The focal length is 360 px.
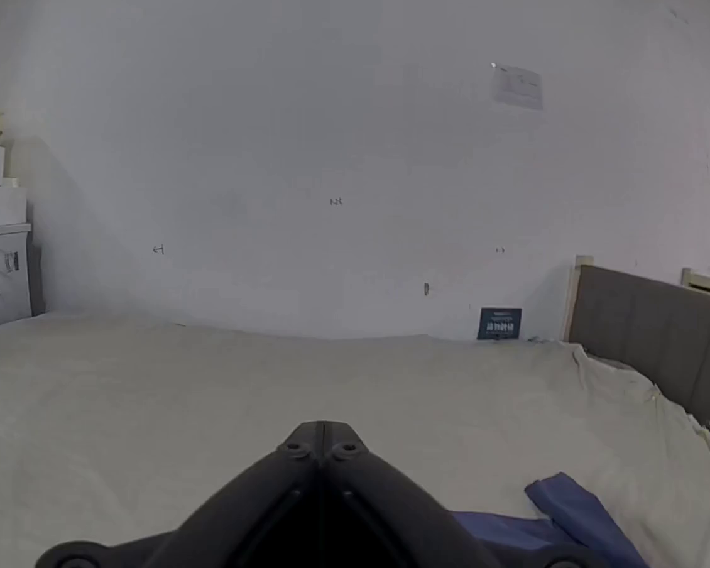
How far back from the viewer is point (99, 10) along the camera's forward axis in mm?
955

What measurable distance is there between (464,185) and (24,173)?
73.17 inches

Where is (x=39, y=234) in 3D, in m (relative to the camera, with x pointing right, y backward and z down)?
(-1.356, -1.117, -0.205)

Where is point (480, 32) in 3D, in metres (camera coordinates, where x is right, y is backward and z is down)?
(0.509, -1.096, -0.957)

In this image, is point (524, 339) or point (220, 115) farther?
point (524, 339)

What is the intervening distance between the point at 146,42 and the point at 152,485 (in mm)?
1482

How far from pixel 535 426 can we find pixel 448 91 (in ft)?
3.600

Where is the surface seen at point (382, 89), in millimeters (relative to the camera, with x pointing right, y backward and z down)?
(106, -1123, -677)

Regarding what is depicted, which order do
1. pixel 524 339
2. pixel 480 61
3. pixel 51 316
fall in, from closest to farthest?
pixel 51 316
pixel 480 61
pixel 524 339

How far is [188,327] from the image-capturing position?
3.719 feet

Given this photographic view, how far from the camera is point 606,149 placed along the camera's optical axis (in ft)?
3.957

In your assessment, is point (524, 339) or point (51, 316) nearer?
point (51, 316)

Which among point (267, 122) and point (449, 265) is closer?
point (267, 122)

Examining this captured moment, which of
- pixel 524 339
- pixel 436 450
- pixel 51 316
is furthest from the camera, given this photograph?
pixel 524 339

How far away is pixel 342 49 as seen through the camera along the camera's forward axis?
3.563ft

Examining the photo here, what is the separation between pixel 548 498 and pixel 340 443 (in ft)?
1.726

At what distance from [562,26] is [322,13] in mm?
1032

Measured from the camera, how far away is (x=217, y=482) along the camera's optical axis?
0.453 m

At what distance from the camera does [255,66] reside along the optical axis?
3.530 feet

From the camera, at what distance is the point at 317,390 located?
0.792m

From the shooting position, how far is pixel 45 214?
1.106 m

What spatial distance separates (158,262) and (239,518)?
4.331ft

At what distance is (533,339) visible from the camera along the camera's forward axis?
1.267m
